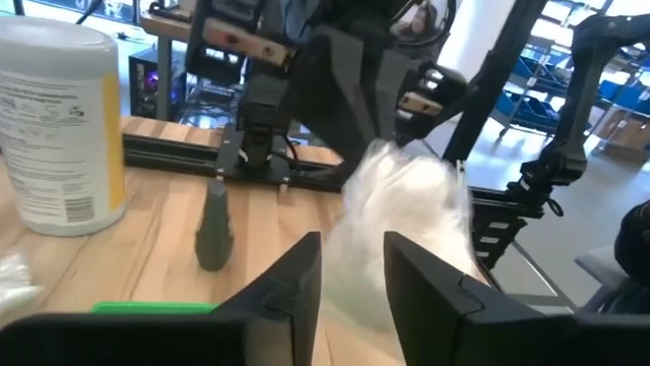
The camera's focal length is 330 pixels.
what depth is point (262, 181) at
1: 117 centimeters 2: 56 centimeters 3: 246 centimeters
-> 2: 56 centimeters
Point (16, 26) vs point (155, 32): is the first one farther from the camera?
1: No 2: Yes
-> 1: No
How far back is point (414, 127) relative to point (420, 333), as seen by the camera?
1: 19 centimeters 2: 31 centimeters
-> 1: 19 centimeters
Is point (476, 163) more than 190 centimeters from where the picture was taken?
1: No 2: Yes
-> 2: Yes
